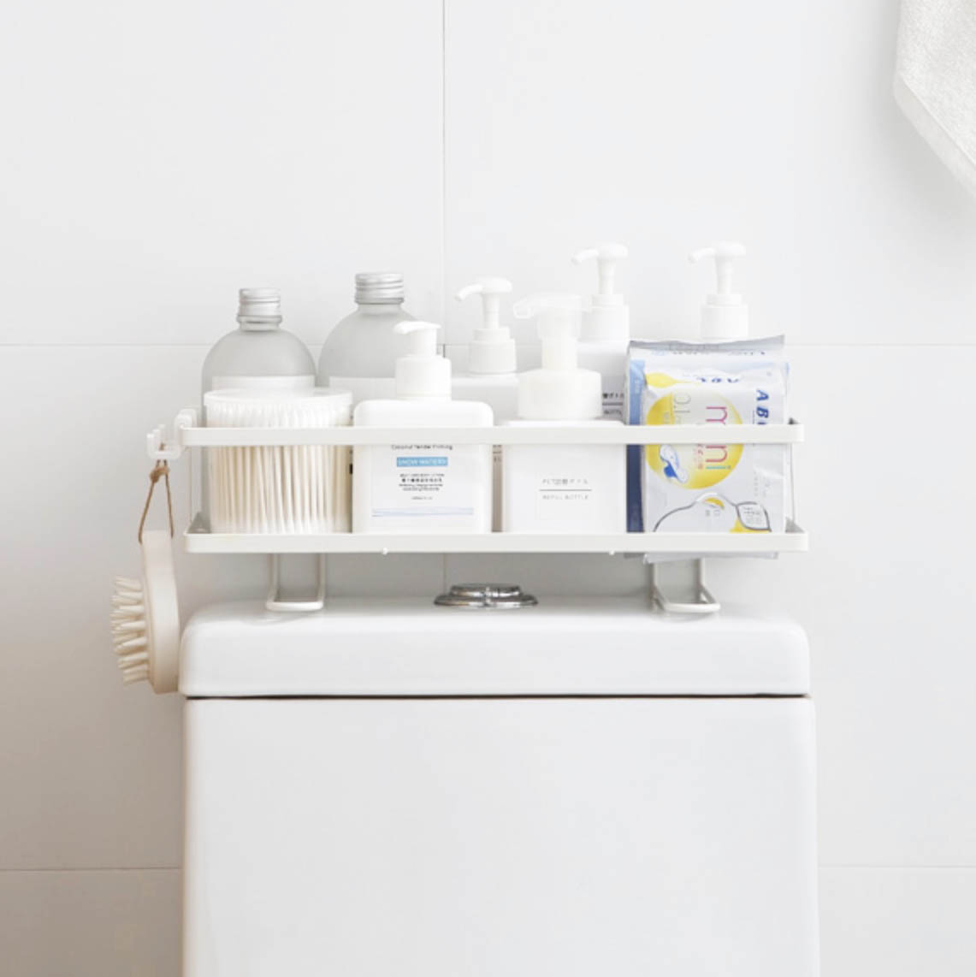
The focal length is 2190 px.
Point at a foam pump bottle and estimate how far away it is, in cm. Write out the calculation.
Pixel: (570, 466)
Edge pixels: (551, 294), (569, 532)
Apparent span = sqrt((569 - 551)^2 + (532 - 294)^2) = 239 px
True span ≈ 14.2 cm
Depth = focal length * true span / apparent span = 2190 * 14.2 / 239 = 130.1 cm
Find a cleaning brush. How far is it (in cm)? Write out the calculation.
Pixel: (148, 618)
Edge pixels: (151, 531), (153, 688)
Apparent span = sqrt((153 - 151)^2 + (688 - 531)^2) = 157 px
True span ≈ 9.6 cm
Depth = focal length * true span / apparent span = 2190 * 9.6 / 157 = 133.9 cm
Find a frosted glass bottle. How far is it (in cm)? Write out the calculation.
Pixel: (255, 358)
Edge pixels: (204, 527), (280, 294)
Apparent span = sqrt((280 - 204)^2 + (527 - 294)^2) = 245 px
True span ≈ 15.2 cm
Depth = focal length * true span / apparent span = 2190 * 15.2 / 245 = 135.9 cm
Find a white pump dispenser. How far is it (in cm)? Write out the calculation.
Pixel: (490, 370)
Edge pixels: (487, 280), (499, 528)
Apparent span = sqrt((499 - 487)^2 + (528 - 280)^2) = 248 px
True span ≈ 15.4 cm
Depth = focal length * true span / apparent span = 2190 * 15.4 / 248 = 136.0 cm
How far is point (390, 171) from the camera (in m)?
1.405
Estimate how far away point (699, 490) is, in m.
1.294
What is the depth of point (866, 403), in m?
1.422
